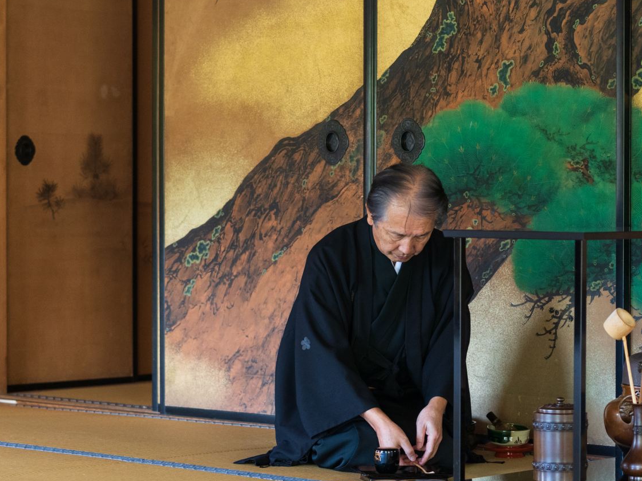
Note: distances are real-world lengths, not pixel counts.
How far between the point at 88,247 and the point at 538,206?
3713 millimetres

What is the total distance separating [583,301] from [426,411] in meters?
0.99

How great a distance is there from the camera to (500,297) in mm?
8303

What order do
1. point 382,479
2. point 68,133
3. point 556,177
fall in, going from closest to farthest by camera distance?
point 382,479
point 556,177
point 68,133

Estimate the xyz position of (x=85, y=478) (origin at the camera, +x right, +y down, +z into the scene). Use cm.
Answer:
(-63, 63, 691)

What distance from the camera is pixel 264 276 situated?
9.29 m

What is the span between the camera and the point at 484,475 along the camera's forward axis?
722 cm

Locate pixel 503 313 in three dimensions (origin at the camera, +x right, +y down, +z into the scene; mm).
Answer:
(581, 232, 8304)

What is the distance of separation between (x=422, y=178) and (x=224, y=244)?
2.41 metres

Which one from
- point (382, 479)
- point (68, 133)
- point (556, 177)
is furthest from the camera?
point (68, 133)

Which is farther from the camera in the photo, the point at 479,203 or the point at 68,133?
the point at 68,133

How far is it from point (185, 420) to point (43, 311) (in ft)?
6.41

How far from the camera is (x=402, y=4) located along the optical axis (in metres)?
8.67

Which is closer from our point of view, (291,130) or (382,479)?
(382,479)

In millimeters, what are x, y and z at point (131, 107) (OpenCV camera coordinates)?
(-849, -597, 11636)

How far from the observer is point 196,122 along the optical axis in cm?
966

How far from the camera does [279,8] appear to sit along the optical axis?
9.27 meters

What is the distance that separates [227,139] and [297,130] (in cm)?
44

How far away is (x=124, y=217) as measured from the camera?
11647 mm

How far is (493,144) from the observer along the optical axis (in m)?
8.32

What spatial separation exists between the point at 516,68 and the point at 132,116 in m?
3.74

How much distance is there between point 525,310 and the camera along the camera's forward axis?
8213 mm

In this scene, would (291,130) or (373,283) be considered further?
(291,130)
